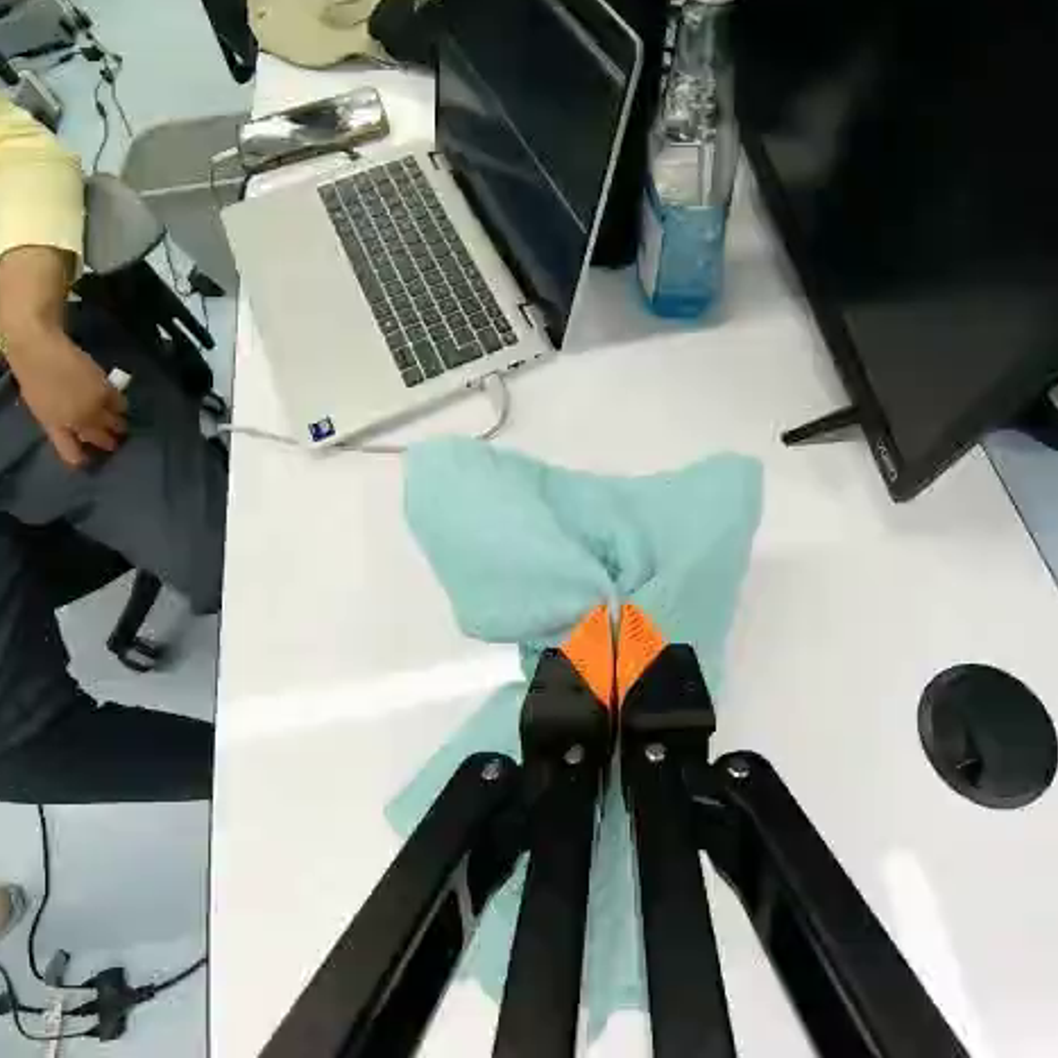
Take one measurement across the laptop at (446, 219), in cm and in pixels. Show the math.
True size: about 36.4 cm
Endpoints: (284, 400), (624, 24)
Apparent size = sqrt((624 - 284)^2 + (400 - 24)^2) = 507 px
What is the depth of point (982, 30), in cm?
23.2
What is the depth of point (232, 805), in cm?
33.6
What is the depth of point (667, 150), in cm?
37.9
